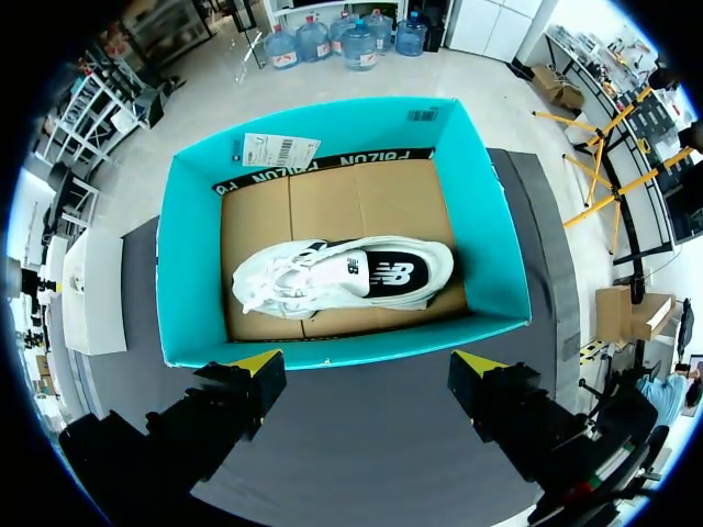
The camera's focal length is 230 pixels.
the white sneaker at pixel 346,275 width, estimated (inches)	2.9
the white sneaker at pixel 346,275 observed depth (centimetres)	24.8
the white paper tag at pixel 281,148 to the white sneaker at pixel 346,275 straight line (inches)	8.2
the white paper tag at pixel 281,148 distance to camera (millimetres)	282
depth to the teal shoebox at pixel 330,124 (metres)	0.256
